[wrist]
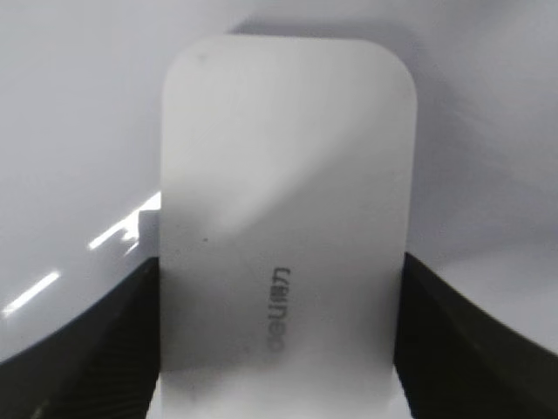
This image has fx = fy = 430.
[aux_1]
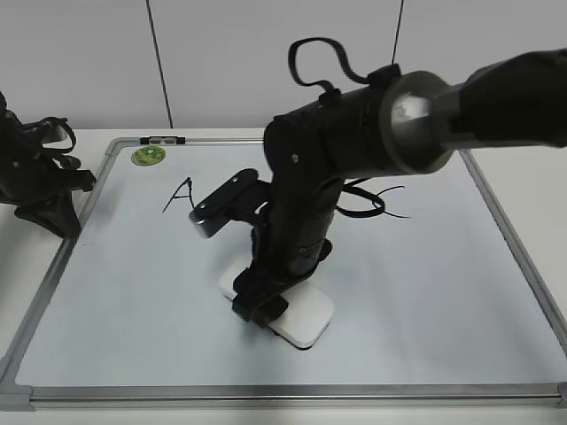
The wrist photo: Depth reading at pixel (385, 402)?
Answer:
The depth is 0.109 m.
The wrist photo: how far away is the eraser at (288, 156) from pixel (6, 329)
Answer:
My estimate is 0.133 m.
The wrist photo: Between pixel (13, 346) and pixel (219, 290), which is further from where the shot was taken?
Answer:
That would be pixel (13, 346).
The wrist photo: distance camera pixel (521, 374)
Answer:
About 0.066 m.
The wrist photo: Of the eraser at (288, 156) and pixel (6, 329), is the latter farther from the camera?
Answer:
Yes
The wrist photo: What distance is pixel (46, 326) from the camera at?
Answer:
Around 0.161 m.
